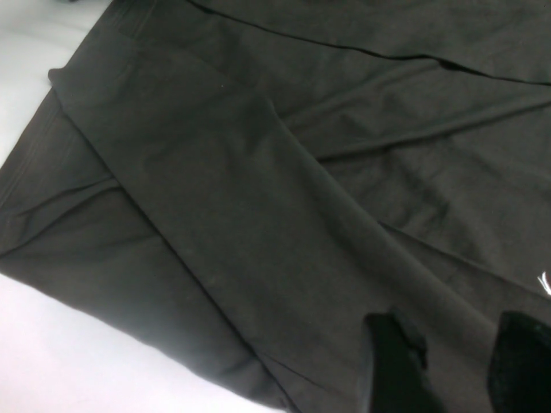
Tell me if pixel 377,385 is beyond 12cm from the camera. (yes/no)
no
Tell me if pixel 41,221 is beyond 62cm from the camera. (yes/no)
no
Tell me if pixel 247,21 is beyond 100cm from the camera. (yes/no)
no
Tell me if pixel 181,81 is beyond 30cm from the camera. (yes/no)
yes
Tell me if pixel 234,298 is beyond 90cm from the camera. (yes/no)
no
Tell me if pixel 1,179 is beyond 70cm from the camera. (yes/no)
no
